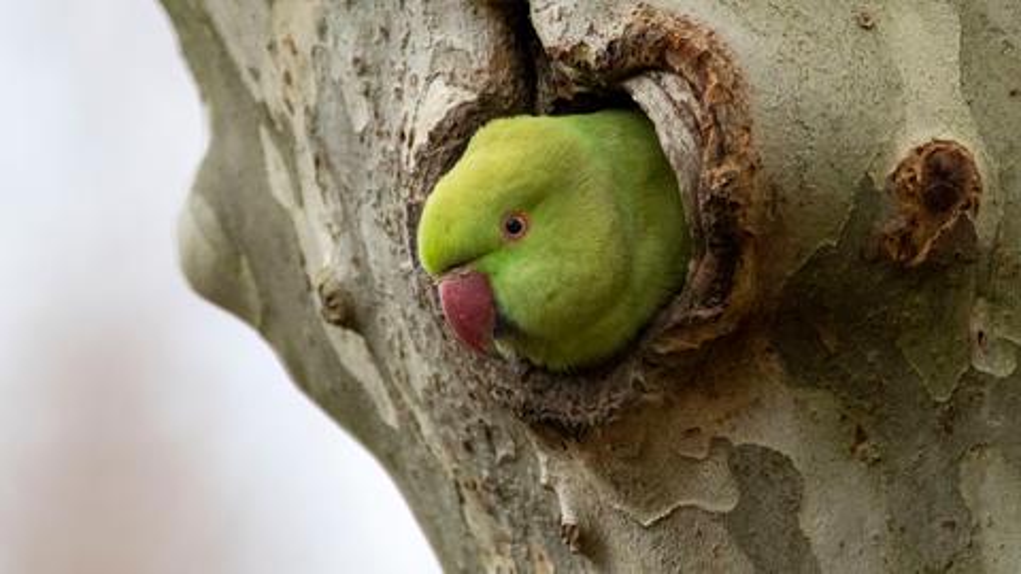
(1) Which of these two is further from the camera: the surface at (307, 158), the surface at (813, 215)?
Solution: surface at (307, 158)
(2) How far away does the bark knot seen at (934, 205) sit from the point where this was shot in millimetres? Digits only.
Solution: 603
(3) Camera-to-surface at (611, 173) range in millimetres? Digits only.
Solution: 648
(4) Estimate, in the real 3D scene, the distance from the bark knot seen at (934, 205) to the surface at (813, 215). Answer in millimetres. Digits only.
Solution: 30
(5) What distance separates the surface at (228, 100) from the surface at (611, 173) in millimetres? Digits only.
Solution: 177
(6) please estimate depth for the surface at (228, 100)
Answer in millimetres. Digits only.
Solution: 779
